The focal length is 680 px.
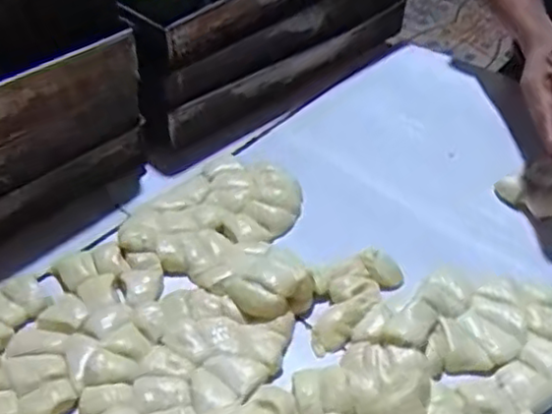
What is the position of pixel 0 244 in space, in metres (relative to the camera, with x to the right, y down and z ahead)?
(-0.278, 0.038, 0.674)

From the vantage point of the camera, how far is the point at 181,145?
809mm

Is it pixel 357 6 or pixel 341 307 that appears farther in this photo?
pixel 357 6

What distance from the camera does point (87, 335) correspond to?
0.58 meters

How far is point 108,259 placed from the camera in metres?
0.65

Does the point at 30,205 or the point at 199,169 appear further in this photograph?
the point at 199,169

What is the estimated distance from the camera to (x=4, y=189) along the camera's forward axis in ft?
2.12

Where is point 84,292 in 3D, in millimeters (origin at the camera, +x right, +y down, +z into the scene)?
(-177, 79, 621)

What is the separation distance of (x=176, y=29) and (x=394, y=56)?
0.38 meters

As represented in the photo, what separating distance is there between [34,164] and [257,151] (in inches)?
10.31

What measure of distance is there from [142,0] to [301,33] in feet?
0.66

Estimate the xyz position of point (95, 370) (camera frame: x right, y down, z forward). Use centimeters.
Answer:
(-14.8, 13.4, 55.3)

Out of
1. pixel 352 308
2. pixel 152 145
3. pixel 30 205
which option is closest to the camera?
pixel 352 308

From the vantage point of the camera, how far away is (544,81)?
662mm

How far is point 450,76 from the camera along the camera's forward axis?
91.3 cm

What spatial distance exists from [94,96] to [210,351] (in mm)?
281

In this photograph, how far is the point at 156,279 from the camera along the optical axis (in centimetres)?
63.6

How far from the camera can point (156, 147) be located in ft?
2.56

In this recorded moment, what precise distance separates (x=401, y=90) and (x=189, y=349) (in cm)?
45.9

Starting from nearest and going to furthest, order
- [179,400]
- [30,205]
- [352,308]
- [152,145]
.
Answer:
[179,400] < [352,308] < [30,205] < [152,145]

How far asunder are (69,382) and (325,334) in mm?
220

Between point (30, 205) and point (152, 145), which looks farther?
point (152, 145)

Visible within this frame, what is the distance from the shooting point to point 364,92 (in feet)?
2.82
